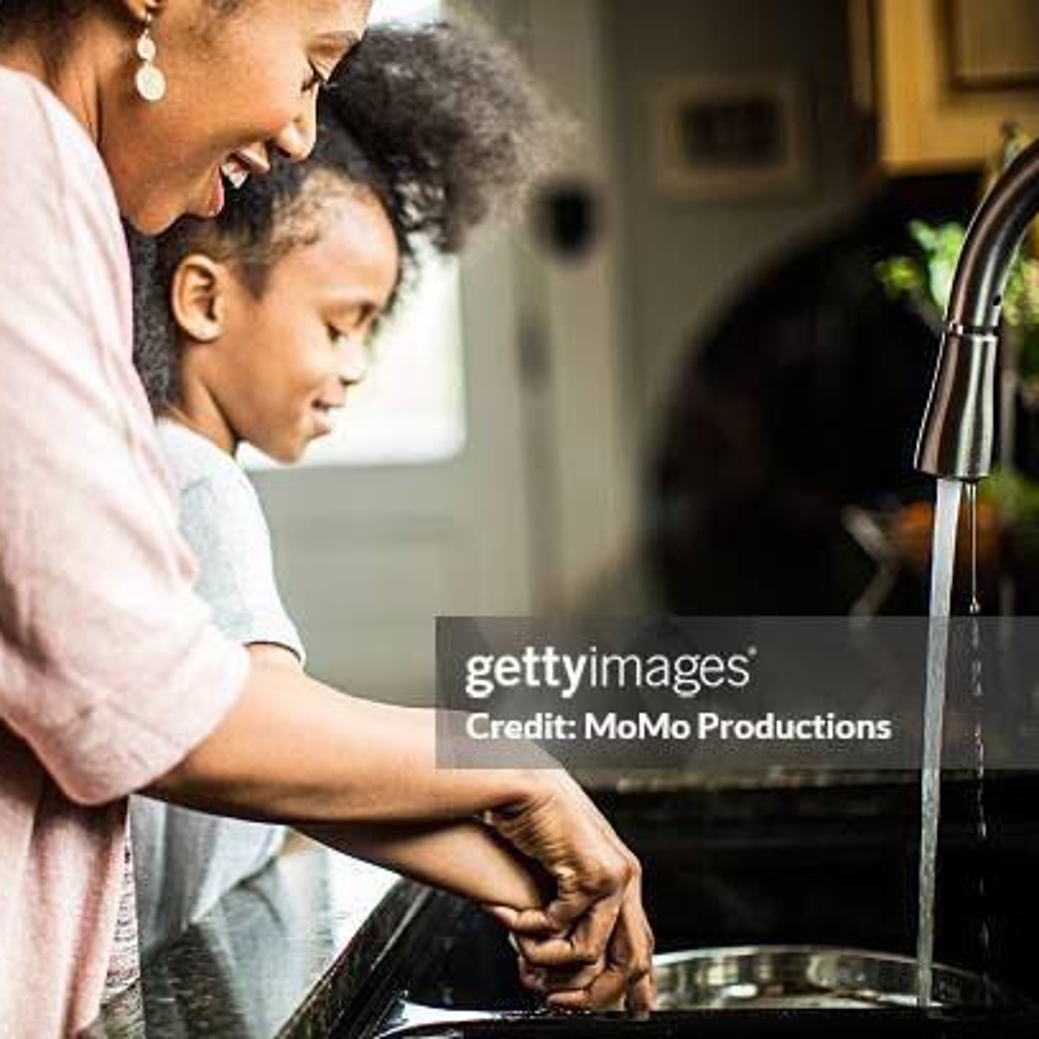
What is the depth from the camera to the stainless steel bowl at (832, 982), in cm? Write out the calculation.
Opposite edges: (655, 987), (1000, 984)
Real size parallel to the image plane ≈ 19.3 cm
Size in pixels = √((1000 - 655)² + (987 - 984)²) = 345 px
Focal length ≈ 2000 px
Distance = focal length × real size / size in pixels = 2000 × 19.3 / 345 = 111.9 cm
